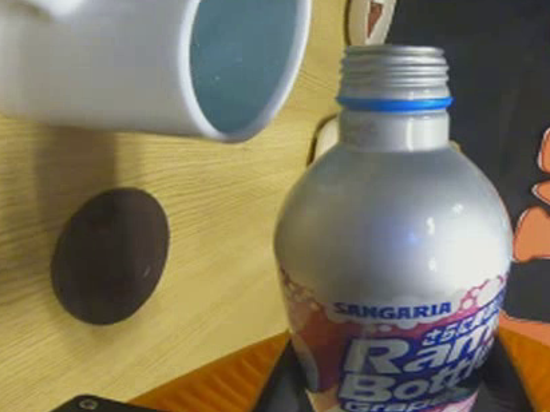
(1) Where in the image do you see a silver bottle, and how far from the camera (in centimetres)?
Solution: x=391, y=244, 9.4 centimetres
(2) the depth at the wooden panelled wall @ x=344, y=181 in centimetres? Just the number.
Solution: no wooden panelled wall in this image
